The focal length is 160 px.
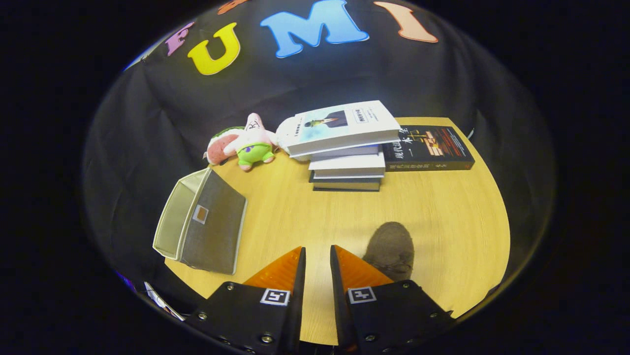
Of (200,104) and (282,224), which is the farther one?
(200,104)

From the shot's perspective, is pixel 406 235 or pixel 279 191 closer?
pixel 406 235

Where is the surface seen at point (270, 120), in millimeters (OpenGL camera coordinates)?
(-229, 339, -669)

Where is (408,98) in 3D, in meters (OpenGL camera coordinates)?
(0.342, 0.378, -0.474)

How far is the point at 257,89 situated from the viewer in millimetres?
533

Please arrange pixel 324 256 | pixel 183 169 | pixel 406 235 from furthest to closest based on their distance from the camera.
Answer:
pixel 183 169, pixel 324 256, pixel 406 235

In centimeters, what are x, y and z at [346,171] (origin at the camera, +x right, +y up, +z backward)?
(5.8, 3.1, -34.8)

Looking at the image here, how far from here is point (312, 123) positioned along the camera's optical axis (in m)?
0.38

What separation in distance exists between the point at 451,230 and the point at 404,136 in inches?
12.40

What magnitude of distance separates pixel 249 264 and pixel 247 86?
0.74m

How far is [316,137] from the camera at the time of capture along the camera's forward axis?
1.067 feet

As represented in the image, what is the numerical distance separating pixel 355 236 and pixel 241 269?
294mm

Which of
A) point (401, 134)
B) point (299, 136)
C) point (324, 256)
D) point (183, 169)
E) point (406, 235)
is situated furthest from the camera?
point (183, 169)

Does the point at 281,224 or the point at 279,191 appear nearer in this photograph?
the point at 281,224

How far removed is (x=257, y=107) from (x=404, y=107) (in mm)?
626

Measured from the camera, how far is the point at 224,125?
2.322 feet

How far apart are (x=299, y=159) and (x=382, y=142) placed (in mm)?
256

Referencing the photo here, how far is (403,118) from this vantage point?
1.788 feet

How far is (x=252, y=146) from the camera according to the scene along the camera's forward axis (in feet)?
1.65

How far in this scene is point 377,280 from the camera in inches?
3.16

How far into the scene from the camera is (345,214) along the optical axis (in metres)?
0.34

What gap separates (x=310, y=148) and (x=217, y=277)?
0.47 m

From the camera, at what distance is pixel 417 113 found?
51.8cm
